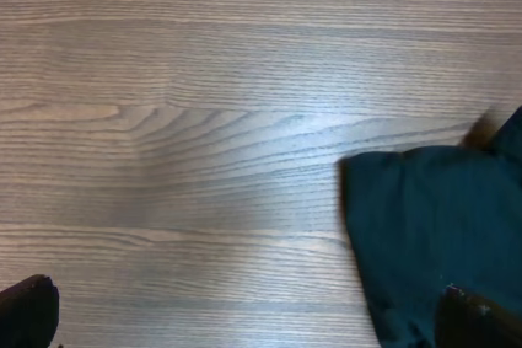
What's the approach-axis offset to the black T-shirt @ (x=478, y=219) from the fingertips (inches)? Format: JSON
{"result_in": 9.8}

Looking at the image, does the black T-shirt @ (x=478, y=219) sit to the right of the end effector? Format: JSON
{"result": true}

